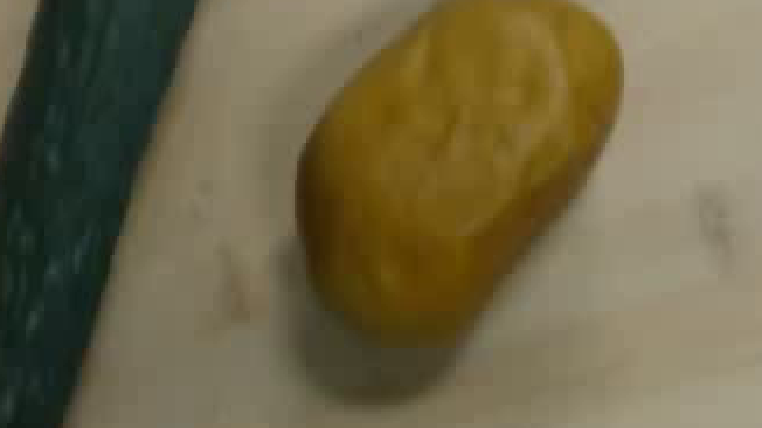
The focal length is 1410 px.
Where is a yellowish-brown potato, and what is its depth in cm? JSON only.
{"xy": [466, 136], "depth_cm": 31.5}
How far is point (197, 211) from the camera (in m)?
0.37
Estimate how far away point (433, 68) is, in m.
0.32
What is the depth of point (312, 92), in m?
0.37
